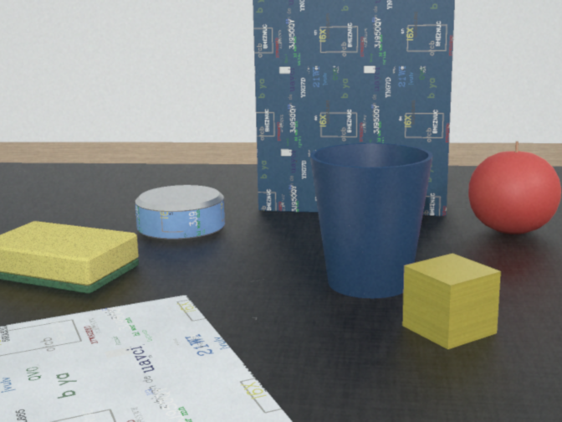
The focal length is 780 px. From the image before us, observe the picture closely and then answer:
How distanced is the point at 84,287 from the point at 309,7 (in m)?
0.347

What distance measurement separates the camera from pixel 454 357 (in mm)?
488

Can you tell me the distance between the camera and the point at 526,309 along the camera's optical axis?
21.96 inches

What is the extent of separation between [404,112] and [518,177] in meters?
0.134

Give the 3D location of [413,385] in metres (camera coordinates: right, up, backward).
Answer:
(0.077, -0.101, -0.454)

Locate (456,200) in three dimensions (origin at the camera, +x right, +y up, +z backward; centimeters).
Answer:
(18.8, 1.1, -84.2)

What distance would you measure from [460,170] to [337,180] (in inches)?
18.20

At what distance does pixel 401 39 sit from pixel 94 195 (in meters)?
0.390

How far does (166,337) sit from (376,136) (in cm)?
34.5

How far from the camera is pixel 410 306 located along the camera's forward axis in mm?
524

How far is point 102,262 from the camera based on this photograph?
0.609m

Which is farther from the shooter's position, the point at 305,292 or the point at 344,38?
the point at 344,38

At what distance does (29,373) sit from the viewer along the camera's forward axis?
0.473m

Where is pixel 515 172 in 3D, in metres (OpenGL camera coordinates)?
(0.205, 0.034, -0.689)

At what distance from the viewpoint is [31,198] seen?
2.898 ft

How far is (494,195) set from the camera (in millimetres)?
694

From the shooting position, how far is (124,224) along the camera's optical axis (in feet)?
2.549

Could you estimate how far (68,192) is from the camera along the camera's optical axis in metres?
0.910

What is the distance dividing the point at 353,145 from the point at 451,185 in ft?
1.032
